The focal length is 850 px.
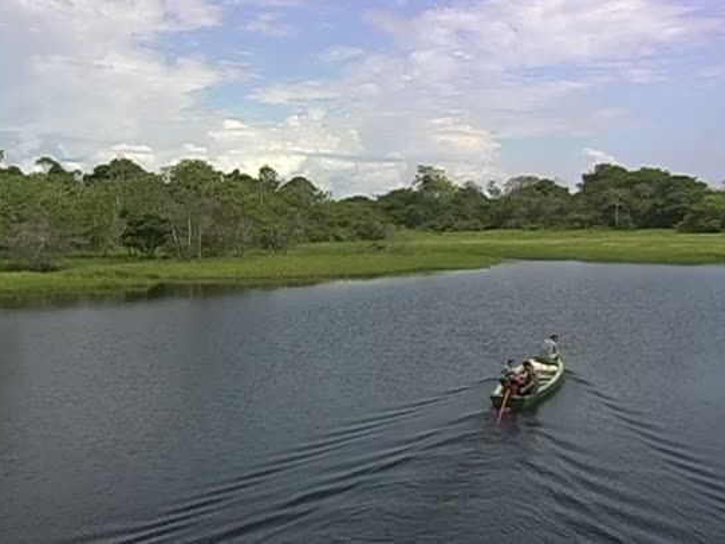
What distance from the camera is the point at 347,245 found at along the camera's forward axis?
73270mm

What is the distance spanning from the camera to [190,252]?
58832mm

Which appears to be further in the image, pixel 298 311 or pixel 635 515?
pixel 298 311

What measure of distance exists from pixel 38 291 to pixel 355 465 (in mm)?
33314

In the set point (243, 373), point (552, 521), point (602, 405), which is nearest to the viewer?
point (552, 521)

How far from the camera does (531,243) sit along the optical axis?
255 feet

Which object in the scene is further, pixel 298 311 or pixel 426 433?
pixel 298 311

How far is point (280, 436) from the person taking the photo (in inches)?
641

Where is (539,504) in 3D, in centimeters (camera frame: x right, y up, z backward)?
(262, -345, -1254)

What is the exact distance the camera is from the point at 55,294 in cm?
4284

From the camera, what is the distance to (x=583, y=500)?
12548 mm

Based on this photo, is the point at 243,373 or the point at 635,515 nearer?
the point at 635,515

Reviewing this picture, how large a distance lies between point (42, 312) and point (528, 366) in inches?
943

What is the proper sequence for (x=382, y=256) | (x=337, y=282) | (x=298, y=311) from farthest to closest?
1. (x=382, y=256)
2. (x=337, y=282)
3. (x=298, y=311)

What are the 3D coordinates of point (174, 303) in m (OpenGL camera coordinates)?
(-8.54, -1.43, -38.73)

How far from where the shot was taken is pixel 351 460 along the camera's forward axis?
48.4ft

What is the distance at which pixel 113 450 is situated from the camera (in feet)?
51.5

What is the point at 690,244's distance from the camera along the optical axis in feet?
194

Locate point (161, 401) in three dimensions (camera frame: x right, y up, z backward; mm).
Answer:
(-4613, -2968, -19525)

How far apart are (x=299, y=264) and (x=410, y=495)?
42396 millimetres

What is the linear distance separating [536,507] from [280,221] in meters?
54.2

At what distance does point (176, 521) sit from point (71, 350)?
15825 mm

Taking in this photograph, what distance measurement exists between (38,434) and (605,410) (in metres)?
11.7
